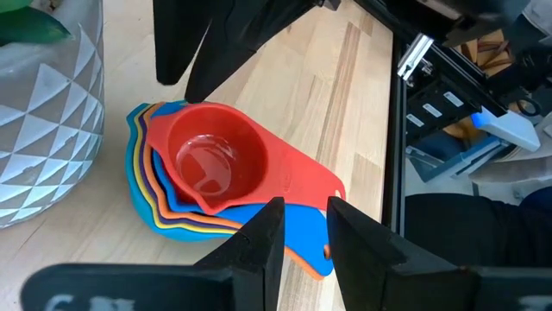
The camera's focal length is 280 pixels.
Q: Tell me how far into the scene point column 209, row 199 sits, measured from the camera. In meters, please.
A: 0.164 m, roughly.
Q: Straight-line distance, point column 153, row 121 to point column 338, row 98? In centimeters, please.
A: About 24.2 cm.
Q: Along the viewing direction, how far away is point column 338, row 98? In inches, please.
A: Point column 338, row 98 sits about 13.5 in away.
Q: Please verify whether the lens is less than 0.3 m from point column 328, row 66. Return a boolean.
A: false
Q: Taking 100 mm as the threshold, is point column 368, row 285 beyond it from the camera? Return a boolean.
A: false
